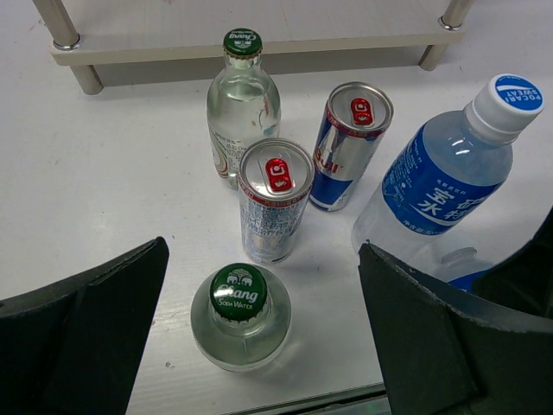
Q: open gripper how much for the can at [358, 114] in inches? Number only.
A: 1.9
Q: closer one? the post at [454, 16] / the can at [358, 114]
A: can
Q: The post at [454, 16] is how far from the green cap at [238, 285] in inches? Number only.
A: 17.3
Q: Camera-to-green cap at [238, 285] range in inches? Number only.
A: 6.1
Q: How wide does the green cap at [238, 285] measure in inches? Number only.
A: 1.0
